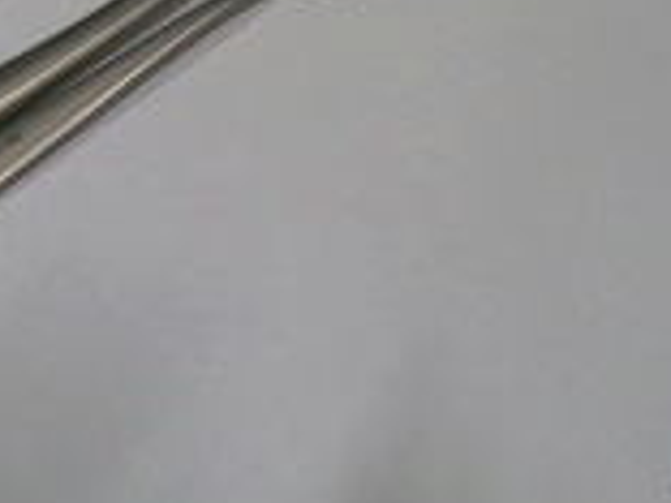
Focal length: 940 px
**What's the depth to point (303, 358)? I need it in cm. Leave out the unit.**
17.8

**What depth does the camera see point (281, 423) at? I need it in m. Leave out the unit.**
0.168

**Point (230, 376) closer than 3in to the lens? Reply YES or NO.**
NO

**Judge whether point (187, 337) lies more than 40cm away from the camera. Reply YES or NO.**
NO

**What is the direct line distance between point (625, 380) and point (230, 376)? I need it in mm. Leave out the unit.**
75

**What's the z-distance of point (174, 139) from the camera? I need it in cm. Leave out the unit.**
21.0

